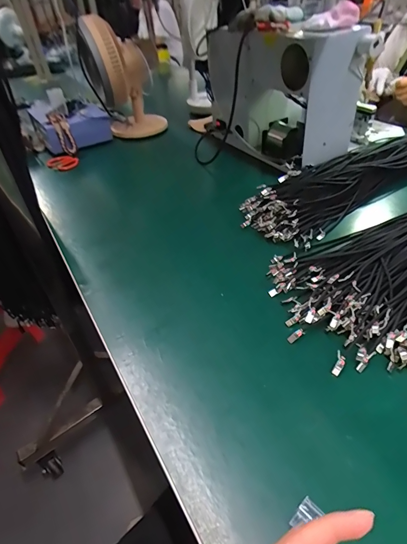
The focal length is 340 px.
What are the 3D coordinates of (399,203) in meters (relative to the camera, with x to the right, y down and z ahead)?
(0.409, -0.142, 0.712)

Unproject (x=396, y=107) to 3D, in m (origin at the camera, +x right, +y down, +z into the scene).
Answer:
(0.680, -0.579, 1.203)

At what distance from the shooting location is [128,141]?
3.475 feet

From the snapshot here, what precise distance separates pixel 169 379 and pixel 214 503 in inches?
5.74

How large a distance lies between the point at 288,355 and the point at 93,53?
37.96 inches

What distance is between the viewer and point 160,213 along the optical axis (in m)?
1.213

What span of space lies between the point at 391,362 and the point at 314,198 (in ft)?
1.213

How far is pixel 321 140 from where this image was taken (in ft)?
2.543

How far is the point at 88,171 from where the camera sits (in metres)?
0.977

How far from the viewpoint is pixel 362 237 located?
1.960ft

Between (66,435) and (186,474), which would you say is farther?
(66,435)

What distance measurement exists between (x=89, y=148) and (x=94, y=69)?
251 mm

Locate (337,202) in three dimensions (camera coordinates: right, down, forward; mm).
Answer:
(269, -140, 684)

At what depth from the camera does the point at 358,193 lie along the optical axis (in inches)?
27.63

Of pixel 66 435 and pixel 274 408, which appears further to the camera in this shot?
pixel 66 435

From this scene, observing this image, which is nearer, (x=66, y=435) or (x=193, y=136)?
(x=66, y=435)

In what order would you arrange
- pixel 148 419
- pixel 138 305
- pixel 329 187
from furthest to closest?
pixel 329 187, pixel 138 305, pixel 148 419

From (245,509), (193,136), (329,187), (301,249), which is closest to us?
(245,509)

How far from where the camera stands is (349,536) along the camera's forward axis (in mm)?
197

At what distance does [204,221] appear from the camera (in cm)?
131.9

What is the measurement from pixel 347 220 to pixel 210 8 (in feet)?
2.302

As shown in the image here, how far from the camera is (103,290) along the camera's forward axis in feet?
1.868

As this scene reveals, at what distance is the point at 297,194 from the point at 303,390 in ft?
1.361
